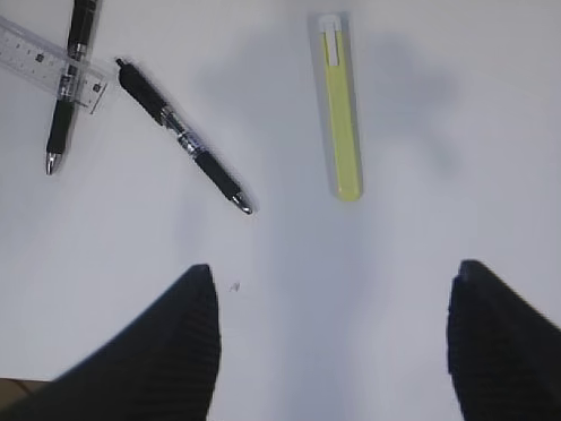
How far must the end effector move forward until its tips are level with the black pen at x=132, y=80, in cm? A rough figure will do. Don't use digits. twenty-nine centimetres
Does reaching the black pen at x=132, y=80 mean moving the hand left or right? left
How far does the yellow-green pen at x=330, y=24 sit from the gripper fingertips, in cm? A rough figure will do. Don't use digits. twenty-eight centimetres
